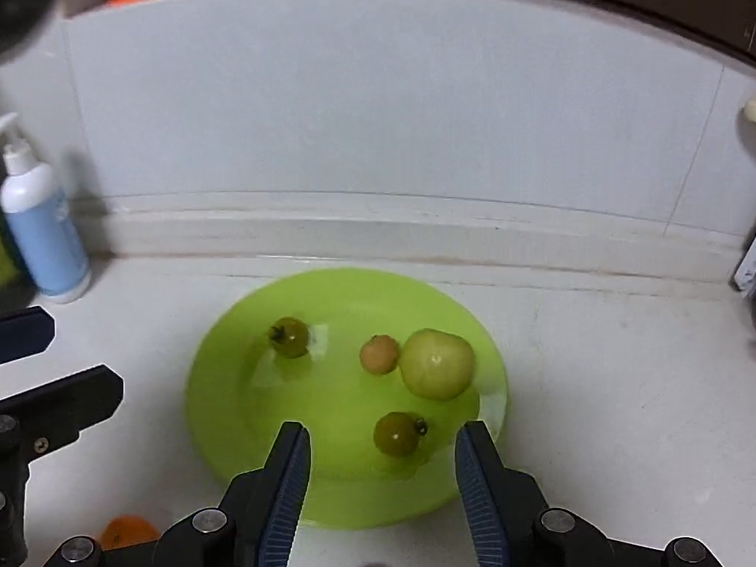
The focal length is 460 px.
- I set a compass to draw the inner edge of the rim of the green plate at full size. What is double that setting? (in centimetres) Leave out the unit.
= 20
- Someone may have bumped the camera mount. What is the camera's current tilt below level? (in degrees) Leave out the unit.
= 40
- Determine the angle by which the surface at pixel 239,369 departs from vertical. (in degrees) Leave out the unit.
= 67
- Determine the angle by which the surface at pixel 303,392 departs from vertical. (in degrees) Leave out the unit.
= 89
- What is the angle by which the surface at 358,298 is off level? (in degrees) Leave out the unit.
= 22
